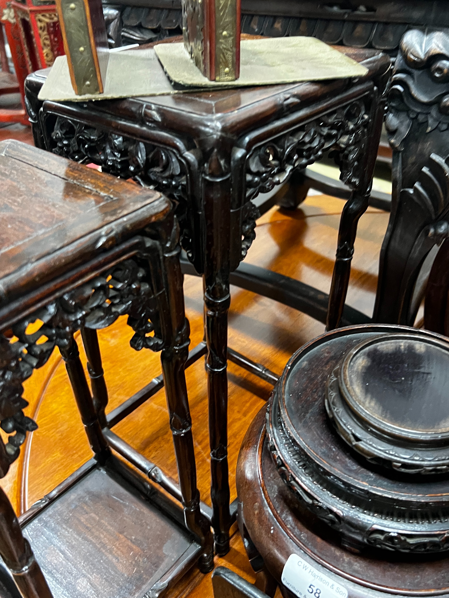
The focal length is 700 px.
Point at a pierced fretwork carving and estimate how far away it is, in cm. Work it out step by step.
Pixel: (121, 156)
Edge pixels: (54, 131), (185, 181)
Size in pixels = sqrt((185 - 54)^2 + (181 - 131)^2) = 140 px
Real size: about 15.6 cm
Distance from the camera = focal length * real size / size in pixels = 700 * 15.6 / 140 = 78.0 cm
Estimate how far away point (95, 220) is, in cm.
63.9
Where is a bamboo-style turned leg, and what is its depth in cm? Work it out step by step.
Pixel: (218, 339)
Edge pixels: (215, 151), (221, 554)
Size in pixels = sqrt((221 - 215)^2 + (554 - 151)^2) = 403 px
Real size: about 45.5 cm
Distance from the camera = focal length * real size / size in pixels = 700 * 45.5 / 403 = 79.0 cm
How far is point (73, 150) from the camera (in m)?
0.838
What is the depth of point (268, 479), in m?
0.791
